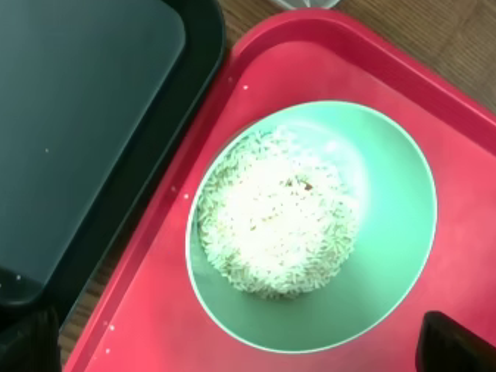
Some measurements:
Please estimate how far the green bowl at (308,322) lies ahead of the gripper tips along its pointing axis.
11.3 centimetres more.
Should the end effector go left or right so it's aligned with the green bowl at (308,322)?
Right!
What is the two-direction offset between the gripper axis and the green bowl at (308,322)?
You'd move 3.4 centimetres to the right and 10.6 centimetres down.
